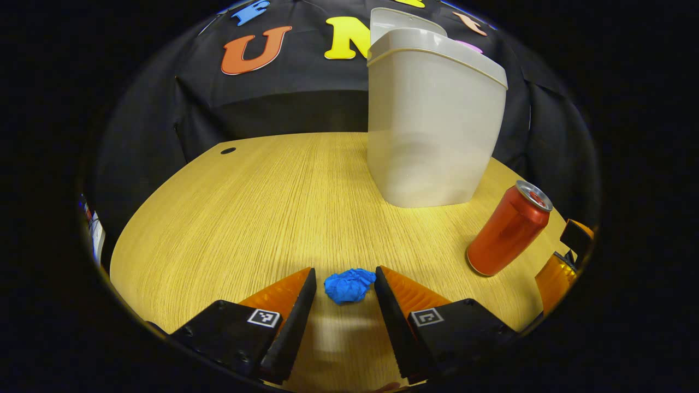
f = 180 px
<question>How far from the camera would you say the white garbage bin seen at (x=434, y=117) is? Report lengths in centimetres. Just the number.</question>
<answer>15.5</answer>
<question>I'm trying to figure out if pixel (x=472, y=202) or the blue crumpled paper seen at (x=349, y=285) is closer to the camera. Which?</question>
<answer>blue crumpled paper seen at (x=349, y=285)</answer>
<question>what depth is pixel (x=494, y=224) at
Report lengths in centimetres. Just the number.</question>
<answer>12.6</answer>
